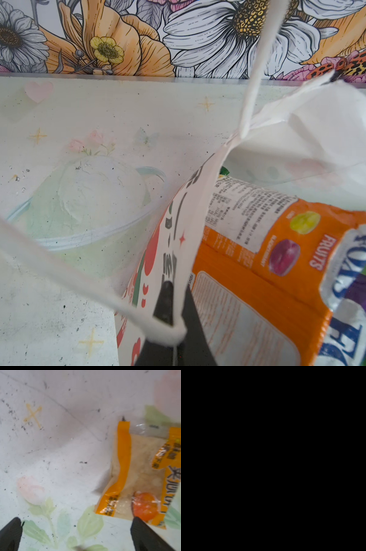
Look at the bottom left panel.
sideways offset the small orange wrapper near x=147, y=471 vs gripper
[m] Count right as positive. +0.069
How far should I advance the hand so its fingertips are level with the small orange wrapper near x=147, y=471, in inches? 1.3
